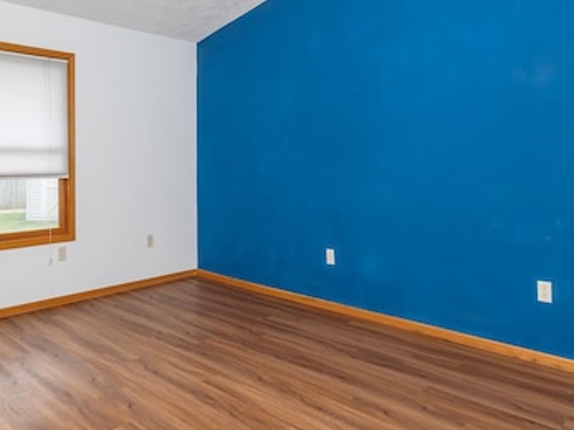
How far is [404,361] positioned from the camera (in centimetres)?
327

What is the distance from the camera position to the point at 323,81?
418 cm

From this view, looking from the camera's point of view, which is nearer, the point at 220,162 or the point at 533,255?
the point at 533,255

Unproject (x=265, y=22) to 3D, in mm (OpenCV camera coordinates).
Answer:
(-227, -1885, 4510)

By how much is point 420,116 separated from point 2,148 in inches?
134

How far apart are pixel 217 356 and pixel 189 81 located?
3.18m

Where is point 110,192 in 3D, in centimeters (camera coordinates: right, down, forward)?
(-175, -22, 446)

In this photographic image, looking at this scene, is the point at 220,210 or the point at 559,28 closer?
the point at 559,28

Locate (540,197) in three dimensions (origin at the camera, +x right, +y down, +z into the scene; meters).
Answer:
(1.58, -0.13, 3.31)

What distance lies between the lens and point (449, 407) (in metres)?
2.69

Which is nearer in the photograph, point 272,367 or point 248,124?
point 272,367

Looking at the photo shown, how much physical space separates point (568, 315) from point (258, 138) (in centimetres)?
278

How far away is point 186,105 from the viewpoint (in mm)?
5123

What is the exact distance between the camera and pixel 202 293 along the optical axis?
465cm

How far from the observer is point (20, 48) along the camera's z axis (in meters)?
3.64

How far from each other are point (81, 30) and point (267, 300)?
3.05 metres

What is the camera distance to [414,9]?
3.67m

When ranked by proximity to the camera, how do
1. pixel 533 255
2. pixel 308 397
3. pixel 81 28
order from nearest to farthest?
pixel 308 397
pixel 533 255
pixel 81 28

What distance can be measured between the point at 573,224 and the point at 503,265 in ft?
1.58

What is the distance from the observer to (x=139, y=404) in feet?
8.17

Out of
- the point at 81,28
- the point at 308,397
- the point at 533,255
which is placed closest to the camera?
the point at 308,397

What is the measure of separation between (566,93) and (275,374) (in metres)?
2.47

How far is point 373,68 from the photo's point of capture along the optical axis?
3.90 meters
